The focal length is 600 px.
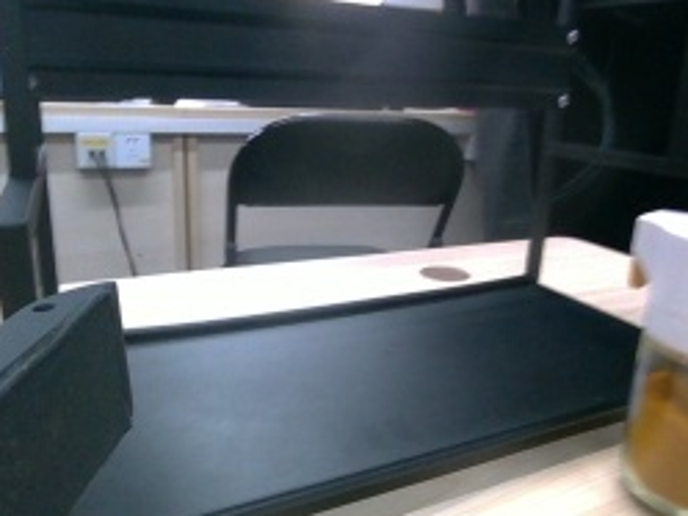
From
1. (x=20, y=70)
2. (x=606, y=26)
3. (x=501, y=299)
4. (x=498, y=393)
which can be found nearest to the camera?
(x=20, y=70)

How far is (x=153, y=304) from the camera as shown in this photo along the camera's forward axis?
1.692 ft

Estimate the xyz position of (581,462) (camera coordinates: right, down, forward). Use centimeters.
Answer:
(13.4, 11.5, 33.4)

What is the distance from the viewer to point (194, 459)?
291 millimetres

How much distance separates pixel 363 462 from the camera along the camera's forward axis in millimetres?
293

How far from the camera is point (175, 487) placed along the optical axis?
0.27 meters

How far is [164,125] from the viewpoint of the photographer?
1.57 metres

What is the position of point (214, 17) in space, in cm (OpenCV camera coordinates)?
(-7.2, -13.4, 33.6)

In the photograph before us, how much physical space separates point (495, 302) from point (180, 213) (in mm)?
1281

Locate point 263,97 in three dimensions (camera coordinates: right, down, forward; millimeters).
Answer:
(-49, -98, 370)

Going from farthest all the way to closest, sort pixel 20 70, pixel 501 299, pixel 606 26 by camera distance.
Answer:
pixel 606 26
pixel 501 299
pixel 20 70

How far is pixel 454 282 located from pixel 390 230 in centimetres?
135.7

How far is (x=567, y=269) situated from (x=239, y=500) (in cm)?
54.0

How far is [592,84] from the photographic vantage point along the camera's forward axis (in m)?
1.62

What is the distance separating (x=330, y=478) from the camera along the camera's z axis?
0.27 metres

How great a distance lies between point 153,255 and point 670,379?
60.41 inches

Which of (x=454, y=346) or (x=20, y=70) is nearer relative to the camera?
(x=20, y=70)

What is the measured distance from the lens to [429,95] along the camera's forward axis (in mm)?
414

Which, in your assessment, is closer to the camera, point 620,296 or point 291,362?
point 291,362

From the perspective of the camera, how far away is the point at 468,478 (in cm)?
31.6

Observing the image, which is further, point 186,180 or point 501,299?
point 186,180

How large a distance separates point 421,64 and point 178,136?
1.31m

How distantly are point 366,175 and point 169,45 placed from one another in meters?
0.89
